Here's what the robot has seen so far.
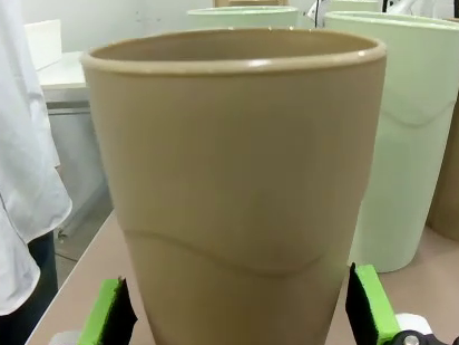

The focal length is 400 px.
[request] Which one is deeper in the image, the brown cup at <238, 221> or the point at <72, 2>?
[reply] point at <72, 2>
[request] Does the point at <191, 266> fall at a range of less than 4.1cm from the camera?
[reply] nope
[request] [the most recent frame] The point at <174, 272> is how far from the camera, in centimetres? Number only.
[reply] 9.9
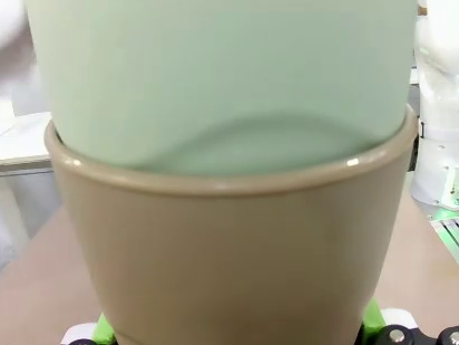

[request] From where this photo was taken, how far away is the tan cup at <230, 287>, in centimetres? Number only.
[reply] 6.7
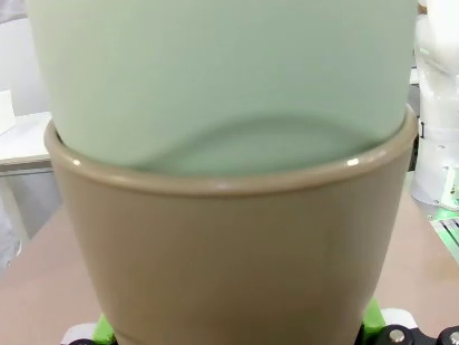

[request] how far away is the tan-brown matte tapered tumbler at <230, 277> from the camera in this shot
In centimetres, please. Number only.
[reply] 6.5
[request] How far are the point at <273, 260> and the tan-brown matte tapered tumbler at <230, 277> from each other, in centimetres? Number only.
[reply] 0.8
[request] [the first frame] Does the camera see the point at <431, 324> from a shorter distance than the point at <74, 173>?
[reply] yep
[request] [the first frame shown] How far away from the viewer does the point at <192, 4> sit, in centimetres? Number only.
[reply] 305.5
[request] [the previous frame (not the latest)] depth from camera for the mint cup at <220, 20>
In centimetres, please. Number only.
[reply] 5.1
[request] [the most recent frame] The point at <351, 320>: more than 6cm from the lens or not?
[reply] yep
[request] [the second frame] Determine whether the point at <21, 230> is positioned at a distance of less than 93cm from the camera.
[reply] nope
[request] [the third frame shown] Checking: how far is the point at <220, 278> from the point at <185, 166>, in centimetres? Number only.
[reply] 2.0
